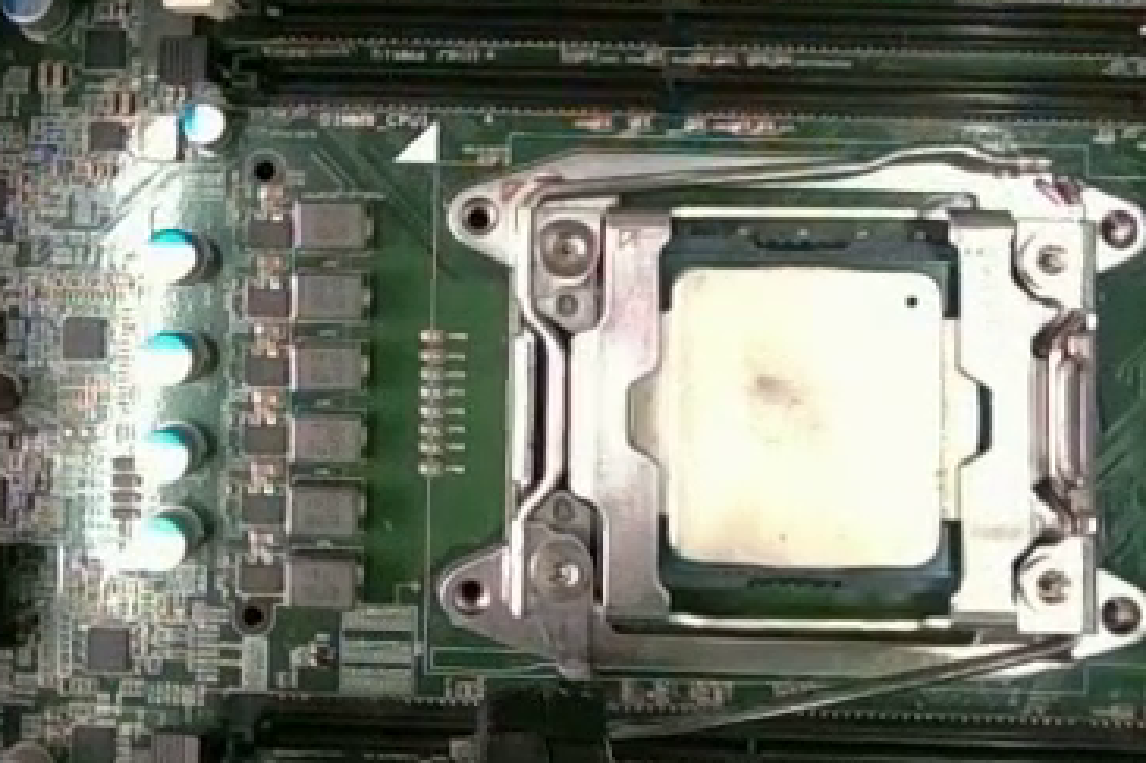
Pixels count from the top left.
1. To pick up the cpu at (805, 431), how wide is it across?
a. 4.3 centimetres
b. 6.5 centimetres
a. 4.3 centimetres
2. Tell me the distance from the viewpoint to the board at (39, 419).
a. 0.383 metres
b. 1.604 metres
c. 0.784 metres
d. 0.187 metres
d. 0.187 metres
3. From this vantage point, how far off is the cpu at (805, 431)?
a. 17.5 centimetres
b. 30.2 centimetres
a. 17.5 centimetres
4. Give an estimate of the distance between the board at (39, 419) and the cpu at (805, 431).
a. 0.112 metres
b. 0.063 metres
a. 0.112 metres
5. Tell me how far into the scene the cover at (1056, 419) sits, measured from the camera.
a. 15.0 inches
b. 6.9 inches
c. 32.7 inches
b. 6.9 inches
